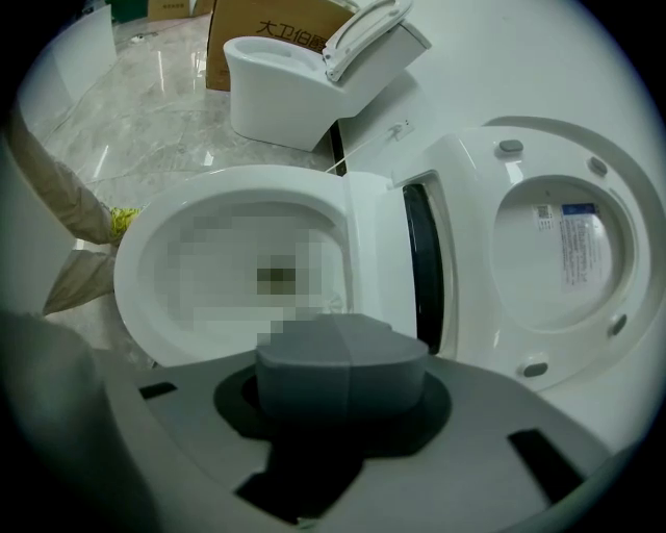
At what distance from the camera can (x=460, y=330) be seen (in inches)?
6.92

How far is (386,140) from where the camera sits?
1.679 feet

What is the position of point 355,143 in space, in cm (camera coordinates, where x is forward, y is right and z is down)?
(66.9, 12.2, -59.7)

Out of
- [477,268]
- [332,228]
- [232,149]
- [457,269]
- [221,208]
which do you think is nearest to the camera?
[477,268]

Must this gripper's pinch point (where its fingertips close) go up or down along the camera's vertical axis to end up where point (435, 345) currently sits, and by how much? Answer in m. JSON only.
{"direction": "down", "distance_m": 0.083}

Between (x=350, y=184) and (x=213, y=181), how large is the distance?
233 millimetres

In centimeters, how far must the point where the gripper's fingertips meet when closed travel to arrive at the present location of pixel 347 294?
27.6

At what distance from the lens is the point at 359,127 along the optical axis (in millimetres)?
629

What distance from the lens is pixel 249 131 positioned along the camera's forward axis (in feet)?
1.768

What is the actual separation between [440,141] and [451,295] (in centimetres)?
23.9

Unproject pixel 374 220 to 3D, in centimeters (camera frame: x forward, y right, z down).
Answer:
(27.5, 7.9, -7.8)

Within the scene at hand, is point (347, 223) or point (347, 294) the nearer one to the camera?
point (347, 223)

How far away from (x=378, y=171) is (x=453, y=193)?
0.476 m

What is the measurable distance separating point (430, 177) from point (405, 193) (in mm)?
50

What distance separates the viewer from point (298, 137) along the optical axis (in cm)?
62.7

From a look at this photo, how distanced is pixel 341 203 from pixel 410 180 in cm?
13.2

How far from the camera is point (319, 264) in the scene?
0.406 meters

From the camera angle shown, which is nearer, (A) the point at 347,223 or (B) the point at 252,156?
(A) the point at 347,223

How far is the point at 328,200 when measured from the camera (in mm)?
282

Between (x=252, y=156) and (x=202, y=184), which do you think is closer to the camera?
(x=202, y=184)

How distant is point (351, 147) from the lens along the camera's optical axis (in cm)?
69.6

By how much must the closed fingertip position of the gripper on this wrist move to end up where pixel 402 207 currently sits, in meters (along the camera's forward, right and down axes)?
(0.136, 0.126, -0.145)

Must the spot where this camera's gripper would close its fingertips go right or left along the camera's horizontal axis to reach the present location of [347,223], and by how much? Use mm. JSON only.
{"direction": "right", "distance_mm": 38}

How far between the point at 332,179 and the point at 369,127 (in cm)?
55.8

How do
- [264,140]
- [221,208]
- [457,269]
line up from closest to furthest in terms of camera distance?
[457,269] < [221,208] < [264,140]

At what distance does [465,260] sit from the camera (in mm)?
174

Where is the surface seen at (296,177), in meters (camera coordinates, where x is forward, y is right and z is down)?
(0.252, -0.061, -0.149)
